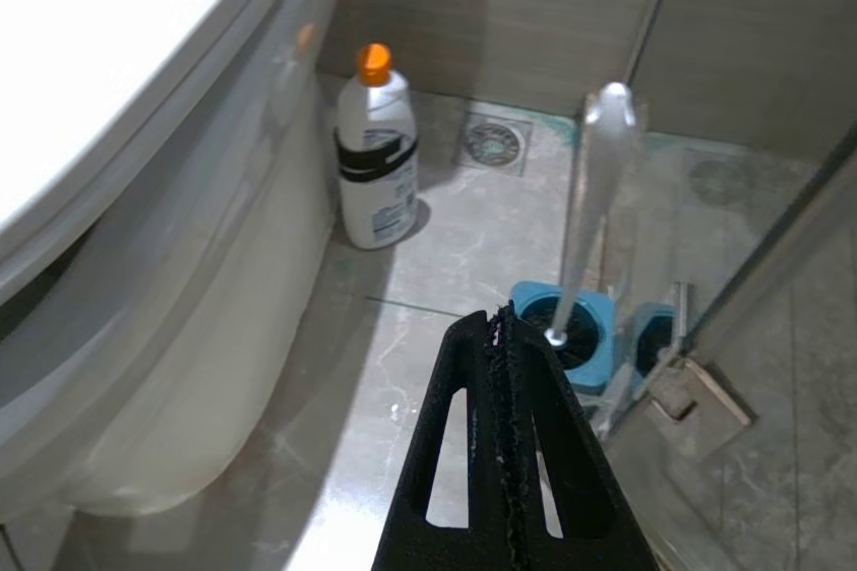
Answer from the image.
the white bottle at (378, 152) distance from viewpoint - 66.1 cm
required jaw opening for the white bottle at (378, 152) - 8.6 cm
